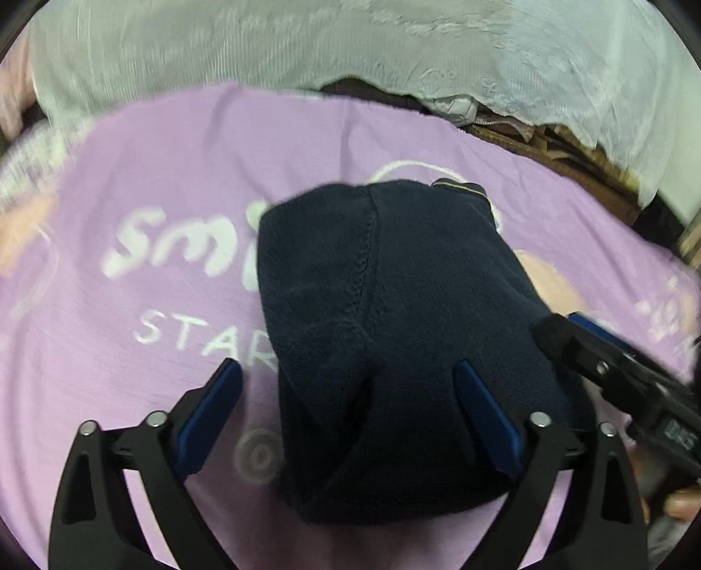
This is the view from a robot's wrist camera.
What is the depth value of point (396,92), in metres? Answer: 0.426 metres
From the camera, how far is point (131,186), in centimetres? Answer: 19.5 centimetres
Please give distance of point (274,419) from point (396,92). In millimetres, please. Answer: 539 millimetres
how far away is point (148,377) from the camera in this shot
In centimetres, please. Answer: 10.5 centimetres
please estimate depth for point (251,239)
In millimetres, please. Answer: 172 millimetres
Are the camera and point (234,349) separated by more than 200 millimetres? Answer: no
